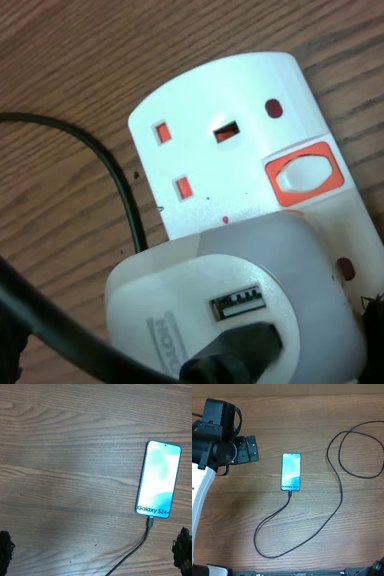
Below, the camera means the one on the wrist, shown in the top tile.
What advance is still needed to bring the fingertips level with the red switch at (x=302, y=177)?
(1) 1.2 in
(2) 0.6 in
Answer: (1) 1.2 in
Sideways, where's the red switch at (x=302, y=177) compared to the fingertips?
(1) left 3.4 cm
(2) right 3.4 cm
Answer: (2) right 3.4 cm
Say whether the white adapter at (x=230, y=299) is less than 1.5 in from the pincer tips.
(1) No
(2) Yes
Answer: (2) Yes
